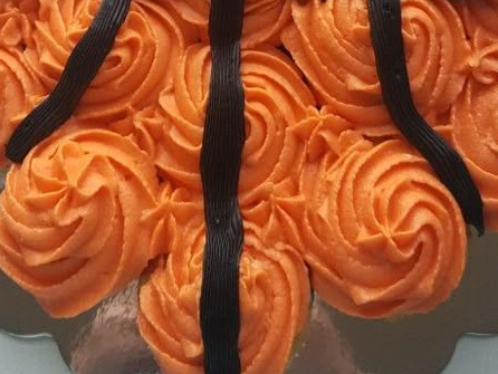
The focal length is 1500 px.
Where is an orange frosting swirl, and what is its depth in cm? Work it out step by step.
Location: (380, 228)
Edges: (326, 118), (422, 310)
Size in the image = sqrt((422 - 326)**2 + (310 - 118)**2) = 215 px
True size ~ 8.3 cm
Depth = focal length * true size / size in the image = 1500 * 8.3 / 215 = 57.9 cm
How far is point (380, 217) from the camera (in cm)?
57.6
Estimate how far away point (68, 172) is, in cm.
58.5
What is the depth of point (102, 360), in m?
0.625
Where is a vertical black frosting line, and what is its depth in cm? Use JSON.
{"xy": [228, 41], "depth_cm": 60.0}
